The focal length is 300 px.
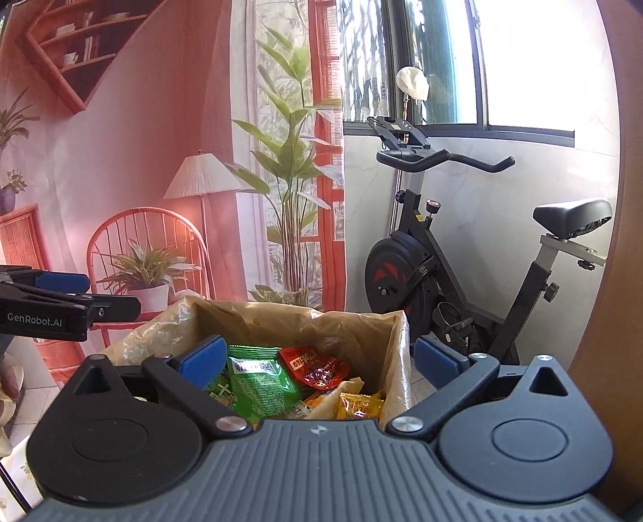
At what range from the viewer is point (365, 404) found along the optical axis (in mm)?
266

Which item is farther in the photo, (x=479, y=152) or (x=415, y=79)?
(x=415, y=79)

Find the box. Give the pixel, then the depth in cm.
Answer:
[281, 317], 36.4 cm

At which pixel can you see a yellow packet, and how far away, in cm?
[359, 405], 26.4 cm

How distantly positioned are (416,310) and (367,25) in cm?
157.8

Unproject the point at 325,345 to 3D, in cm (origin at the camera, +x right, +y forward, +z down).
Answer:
(0.7, 35.1, 9.6)

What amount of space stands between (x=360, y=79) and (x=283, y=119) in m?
0.866

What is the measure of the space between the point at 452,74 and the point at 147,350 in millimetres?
1656

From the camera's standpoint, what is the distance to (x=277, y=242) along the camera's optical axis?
0.982 metres

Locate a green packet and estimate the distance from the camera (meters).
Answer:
(262, 382), 0.275 meters

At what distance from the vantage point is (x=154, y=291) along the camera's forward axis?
2.726ft

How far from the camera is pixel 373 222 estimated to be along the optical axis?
1.522 meters

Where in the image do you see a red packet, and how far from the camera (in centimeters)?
[318,367], 32.2 centimeters

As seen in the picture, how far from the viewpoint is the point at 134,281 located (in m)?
0.796

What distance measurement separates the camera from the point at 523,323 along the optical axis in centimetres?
72.8

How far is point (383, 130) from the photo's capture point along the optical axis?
3.376 feet

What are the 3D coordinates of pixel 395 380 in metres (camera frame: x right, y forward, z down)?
(0.063, 0.234, 0.096)

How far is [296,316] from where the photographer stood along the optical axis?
0.361 m

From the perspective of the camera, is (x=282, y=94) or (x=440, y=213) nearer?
(x=282, y=94)

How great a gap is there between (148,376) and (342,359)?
0.975ft

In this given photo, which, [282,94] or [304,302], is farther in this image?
[304,302]
